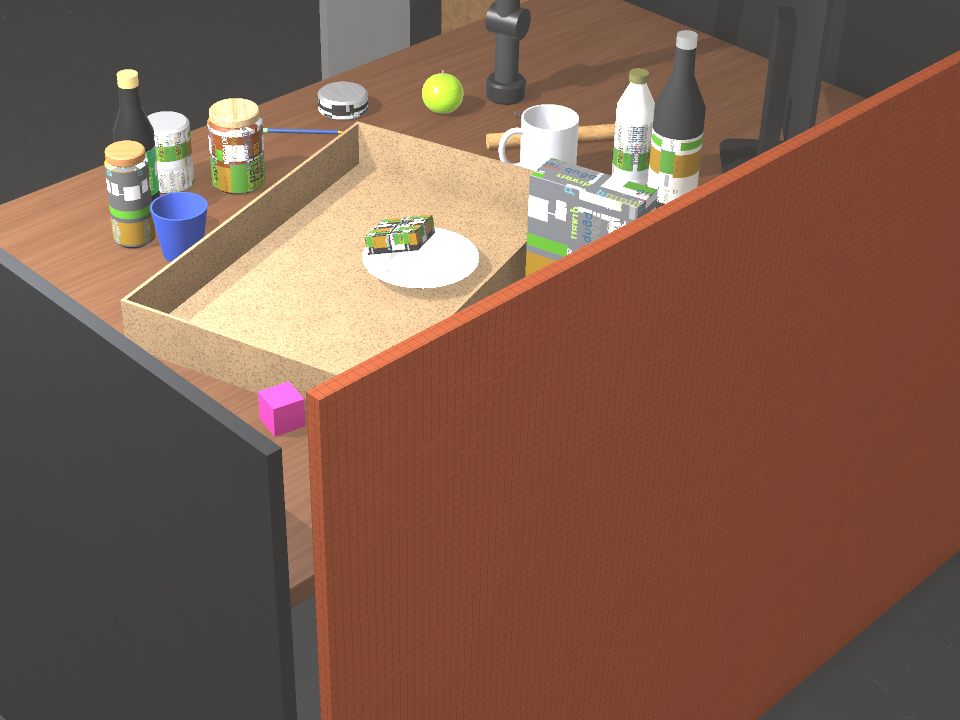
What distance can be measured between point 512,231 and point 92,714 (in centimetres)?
94.4

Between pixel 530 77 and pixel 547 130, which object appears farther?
pixel 530 77

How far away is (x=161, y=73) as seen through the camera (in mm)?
4752

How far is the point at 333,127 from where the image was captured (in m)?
2.847

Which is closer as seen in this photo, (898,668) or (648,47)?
(898,668)

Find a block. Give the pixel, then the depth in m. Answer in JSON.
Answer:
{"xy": [281, 409], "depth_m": 2.140}

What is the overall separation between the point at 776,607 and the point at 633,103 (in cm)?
82.1

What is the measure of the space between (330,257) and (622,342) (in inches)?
25.20

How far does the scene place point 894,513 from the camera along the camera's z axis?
286.9cm

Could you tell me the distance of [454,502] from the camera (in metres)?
1.906

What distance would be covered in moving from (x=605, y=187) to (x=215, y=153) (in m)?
0.676

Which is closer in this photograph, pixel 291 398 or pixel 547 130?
pixel 291 398

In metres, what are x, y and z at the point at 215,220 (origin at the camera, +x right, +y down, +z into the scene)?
(-0.402, -0.212, 2.591)

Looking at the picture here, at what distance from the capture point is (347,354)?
2.304 metres

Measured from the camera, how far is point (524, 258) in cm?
242.7

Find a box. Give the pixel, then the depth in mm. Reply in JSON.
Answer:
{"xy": [400, 234], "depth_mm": 2417}

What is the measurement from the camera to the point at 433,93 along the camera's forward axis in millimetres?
2856

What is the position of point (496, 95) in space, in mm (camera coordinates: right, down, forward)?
(28, -453, 2919)

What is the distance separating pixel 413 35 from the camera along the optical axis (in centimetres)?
499.4
